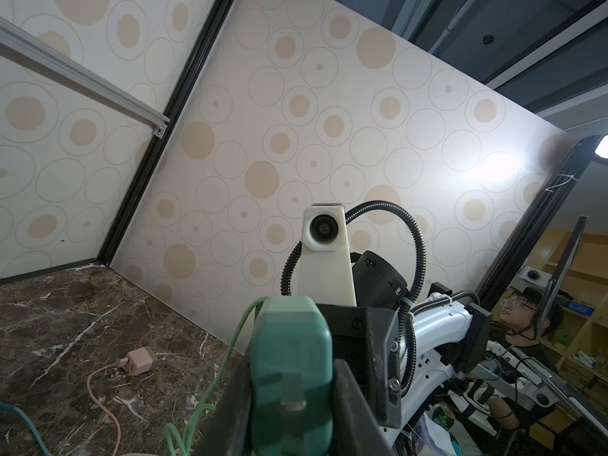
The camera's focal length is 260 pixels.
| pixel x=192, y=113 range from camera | 0.739 m |
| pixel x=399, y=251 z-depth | 0.757 m |
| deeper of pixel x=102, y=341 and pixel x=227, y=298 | Pixel x=227, y=298 |
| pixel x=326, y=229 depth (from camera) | 0.201 m |
